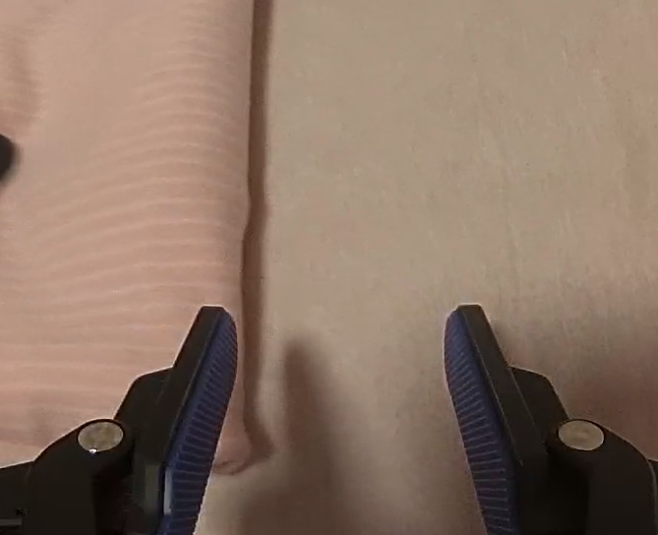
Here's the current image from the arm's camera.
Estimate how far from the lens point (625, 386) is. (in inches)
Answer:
4.8 in
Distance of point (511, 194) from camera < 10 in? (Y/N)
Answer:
Y
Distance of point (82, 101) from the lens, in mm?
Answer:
194 mm
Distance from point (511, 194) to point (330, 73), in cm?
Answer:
7.4 cm
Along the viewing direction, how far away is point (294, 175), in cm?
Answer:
17.8 cm
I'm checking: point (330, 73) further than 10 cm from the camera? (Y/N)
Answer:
Y
